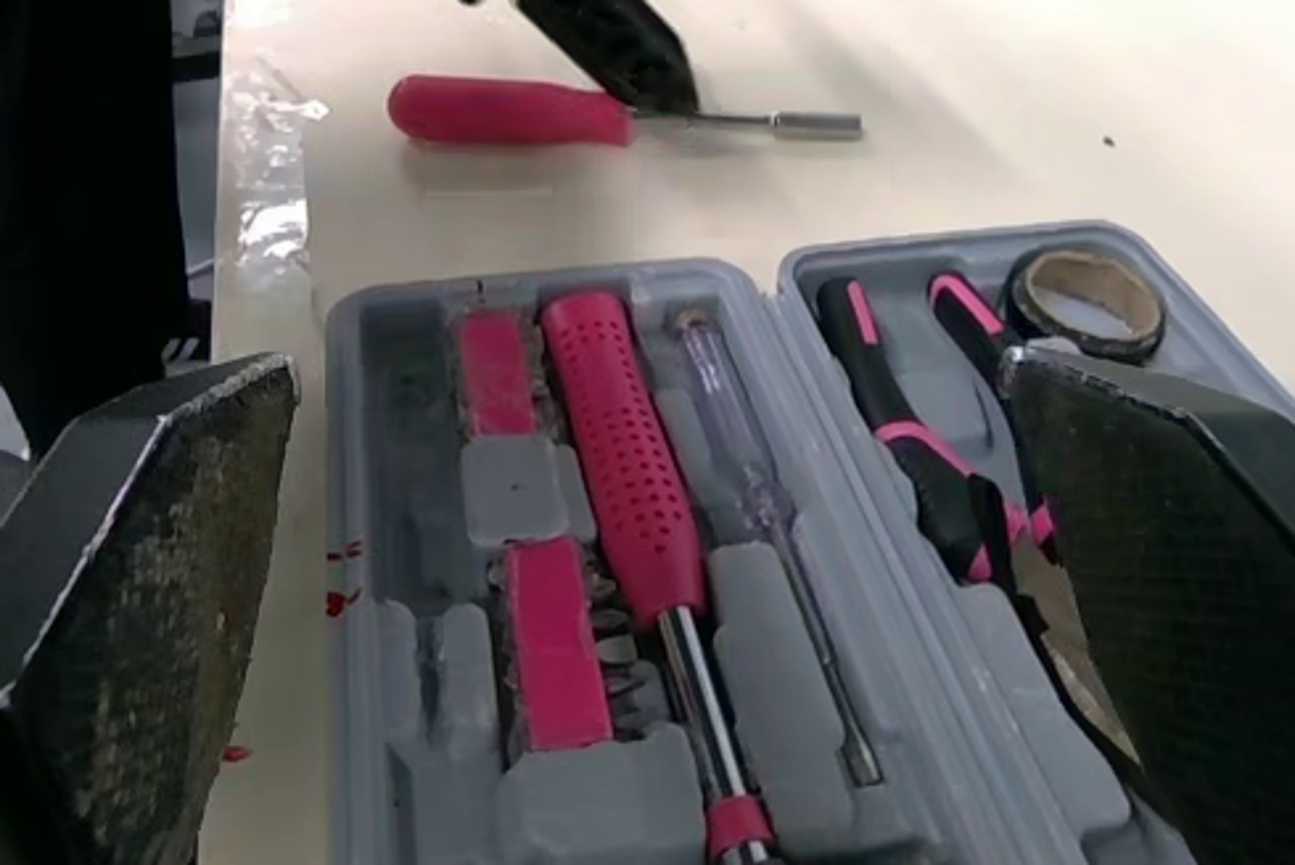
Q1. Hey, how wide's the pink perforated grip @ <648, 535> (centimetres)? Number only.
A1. 2.1

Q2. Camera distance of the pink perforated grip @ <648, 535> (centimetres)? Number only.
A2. 22.9

